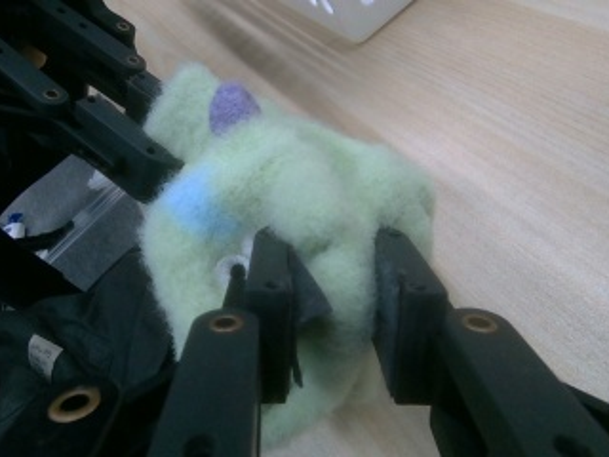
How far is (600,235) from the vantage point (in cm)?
12.4

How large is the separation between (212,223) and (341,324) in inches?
1.38

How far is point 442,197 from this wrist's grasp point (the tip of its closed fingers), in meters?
0.062

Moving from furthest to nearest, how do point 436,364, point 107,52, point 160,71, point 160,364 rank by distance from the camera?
1. point 160,71
2. point 160,364
3. point 107,52
4. point 436,364

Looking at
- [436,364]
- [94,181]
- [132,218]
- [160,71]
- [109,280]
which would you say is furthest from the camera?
[94,181]

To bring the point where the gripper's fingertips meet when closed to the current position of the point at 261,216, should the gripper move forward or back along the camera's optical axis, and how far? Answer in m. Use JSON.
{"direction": "back", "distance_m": 0.024}

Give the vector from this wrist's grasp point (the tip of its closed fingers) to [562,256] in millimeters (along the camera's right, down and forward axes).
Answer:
(72, 2, 13)

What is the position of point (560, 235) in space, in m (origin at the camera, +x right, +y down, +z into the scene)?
(0.078, 0.002, 0.129)

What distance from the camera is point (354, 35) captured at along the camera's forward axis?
0.200 m

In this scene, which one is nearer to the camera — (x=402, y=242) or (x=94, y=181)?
(x=402, y=242)

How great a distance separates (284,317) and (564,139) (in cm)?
12.5

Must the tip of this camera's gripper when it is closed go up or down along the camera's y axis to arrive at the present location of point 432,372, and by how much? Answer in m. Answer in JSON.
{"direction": "down", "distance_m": 0.018}

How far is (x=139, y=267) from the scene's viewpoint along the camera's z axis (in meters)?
0.308

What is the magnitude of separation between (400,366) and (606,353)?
72 millimetres

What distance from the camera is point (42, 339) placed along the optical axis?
296mm

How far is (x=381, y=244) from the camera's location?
0.083 metres

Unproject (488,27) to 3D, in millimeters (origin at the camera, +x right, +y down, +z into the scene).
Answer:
(78, -86, 179)

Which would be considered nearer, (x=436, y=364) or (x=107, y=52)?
(x=436, y=364)

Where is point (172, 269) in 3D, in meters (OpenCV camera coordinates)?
(-0.030, 0.009, 0.094)

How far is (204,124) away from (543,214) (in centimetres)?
10.8

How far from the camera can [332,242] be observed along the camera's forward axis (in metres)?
0.082

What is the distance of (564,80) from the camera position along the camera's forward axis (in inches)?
6.01

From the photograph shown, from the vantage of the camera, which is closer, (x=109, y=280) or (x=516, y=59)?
(x=516, y=59)

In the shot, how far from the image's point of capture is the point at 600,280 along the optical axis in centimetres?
11.9

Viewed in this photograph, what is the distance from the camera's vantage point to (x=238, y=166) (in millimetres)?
91
